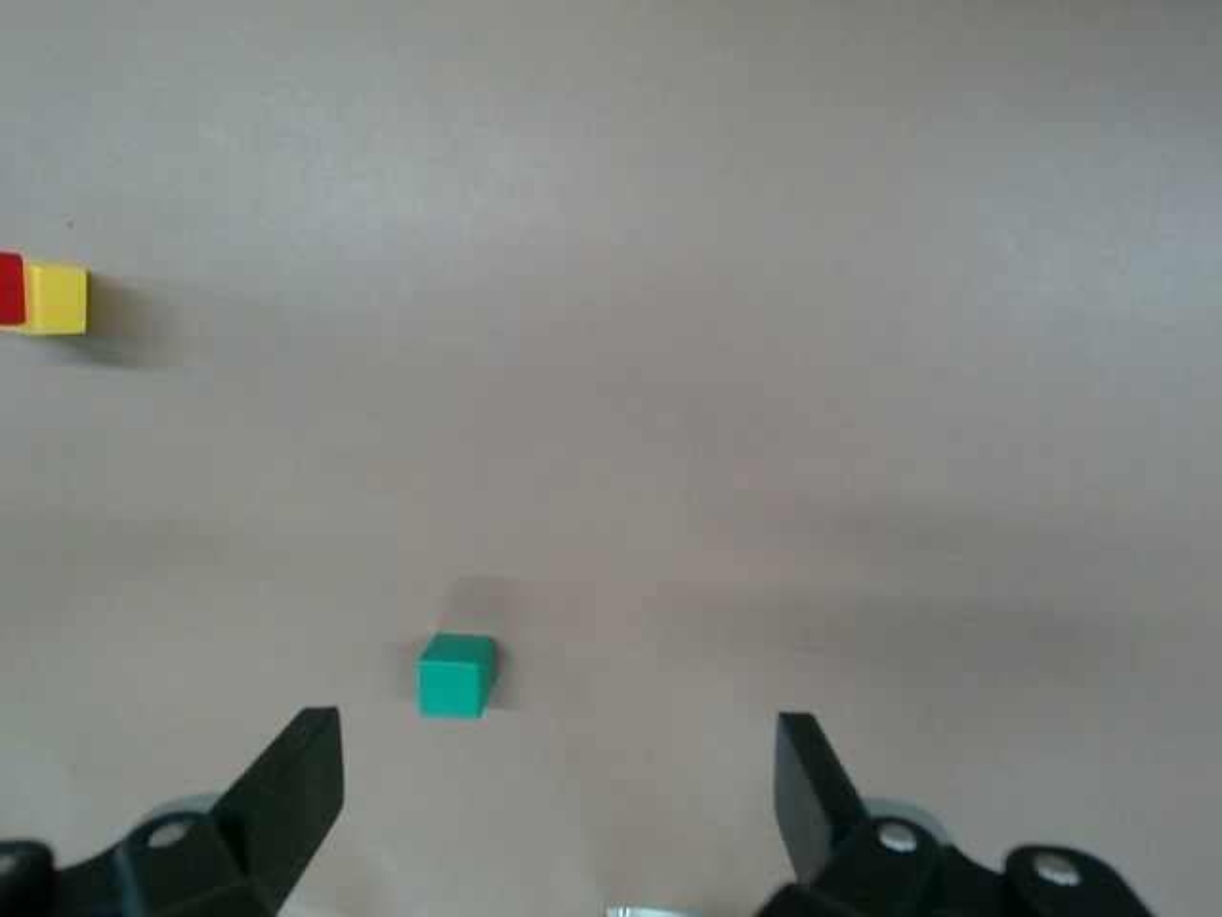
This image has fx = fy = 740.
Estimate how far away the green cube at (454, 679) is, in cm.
58.7
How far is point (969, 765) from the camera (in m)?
0.63
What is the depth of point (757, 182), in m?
0.53
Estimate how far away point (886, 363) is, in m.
0.56
